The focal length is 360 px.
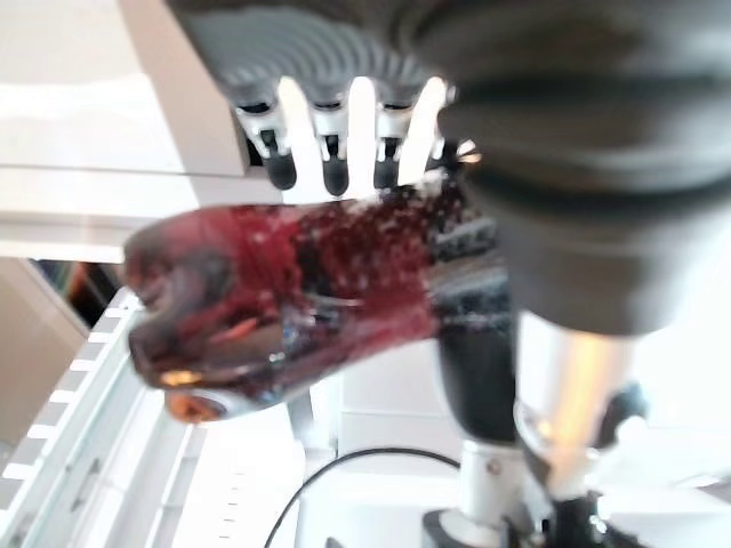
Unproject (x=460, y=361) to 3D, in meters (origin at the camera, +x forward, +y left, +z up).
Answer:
(0.122, -0.030, -0.023)

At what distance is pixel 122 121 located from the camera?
22.4 centimetres

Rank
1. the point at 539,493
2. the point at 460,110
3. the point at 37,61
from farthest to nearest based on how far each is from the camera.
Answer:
the point at 37,61 > the point at 539,493 > the point at 460,110

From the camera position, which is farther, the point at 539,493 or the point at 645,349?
the point at 539,493

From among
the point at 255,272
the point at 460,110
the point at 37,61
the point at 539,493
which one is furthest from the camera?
the point at 37,61

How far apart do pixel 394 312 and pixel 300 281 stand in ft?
0.075

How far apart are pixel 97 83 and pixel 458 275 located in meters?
0.249

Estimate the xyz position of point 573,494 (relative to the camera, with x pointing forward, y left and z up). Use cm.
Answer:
(10.5, -5.9, -5.9)

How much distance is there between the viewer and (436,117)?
0.061 metres

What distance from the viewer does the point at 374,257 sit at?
0.083 meters

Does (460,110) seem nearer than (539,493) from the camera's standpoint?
Yes

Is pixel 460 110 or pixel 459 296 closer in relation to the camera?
pixel 460 110

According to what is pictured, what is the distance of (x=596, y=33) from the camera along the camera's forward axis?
0.039m

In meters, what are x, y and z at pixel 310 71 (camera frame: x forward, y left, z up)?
(0.072, 0.012, 0.044)

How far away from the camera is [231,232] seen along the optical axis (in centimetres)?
8.1

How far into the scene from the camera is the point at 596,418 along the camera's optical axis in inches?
3.08

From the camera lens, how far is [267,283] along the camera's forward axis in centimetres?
7.8

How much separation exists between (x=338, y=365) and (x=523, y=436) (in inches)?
2.04

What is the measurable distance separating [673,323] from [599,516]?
119mm

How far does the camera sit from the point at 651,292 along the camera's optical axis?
5.7 centimetres

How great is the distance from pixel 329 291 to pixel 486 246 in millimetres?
37

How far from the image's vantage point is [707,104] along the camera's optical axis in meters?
0.041
